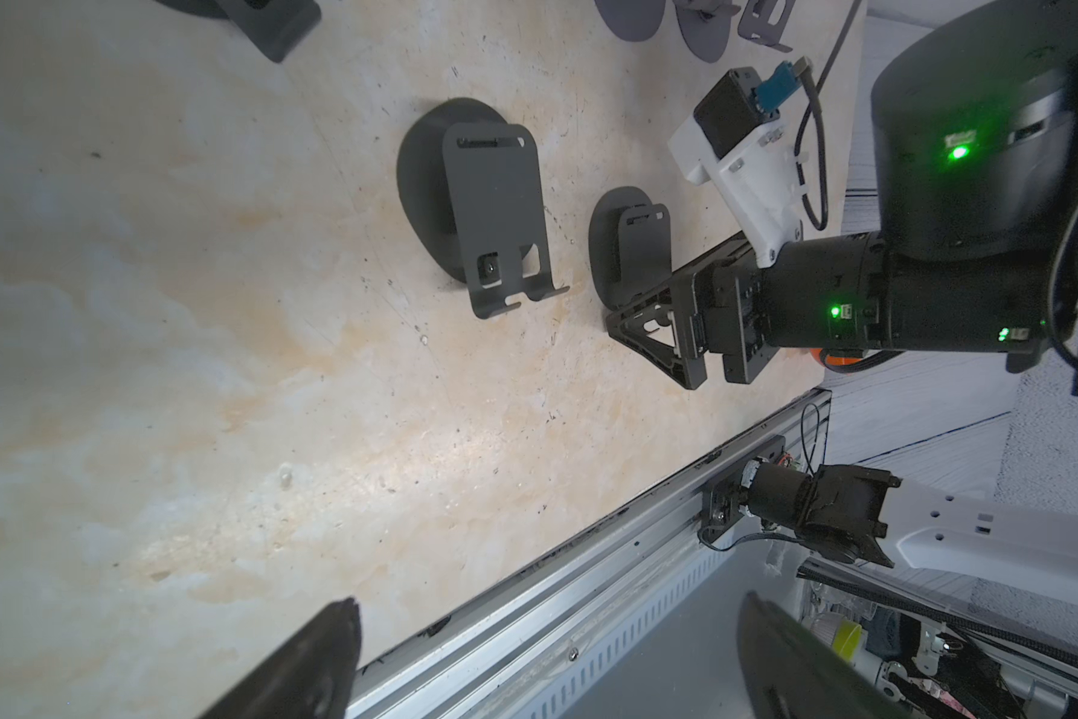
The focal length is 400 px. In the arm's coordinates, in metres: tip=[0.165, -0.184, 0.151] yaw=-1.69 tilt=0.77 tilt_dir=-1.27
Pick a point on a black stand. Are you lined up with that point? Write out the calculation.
Black stand: at (467, 159)
Spot straight below the gripper: (351, 454)
Offset right in the image: about 0.054 m
Offset up in the image: about 0.130 m
Image right, in the arm's axes = (cos(yaw), sin(yaw)) = (cos(-1.69), sin(-1.69)) = (-0.119, -0.993)
Image up, in the arm's axes = (-sin(yaw), cos(yaw)) = (0.993, -0.119)
Move = offset right * image right + offset up * image up = 0.054 * (-0.119, -0.993) + 0.130 * (0.993, -0.119) = (0.123, -0.069) m
Target = tip + move = (0.165, -0.184) + (0.123, -0.069) = (0.288, -0.253) m
Distance to move = sqrt(0.123^2 + (-0.069)^2) = 0.141 m
Lined up (within 0.02 m)? 0.141 >= 0.02, so no
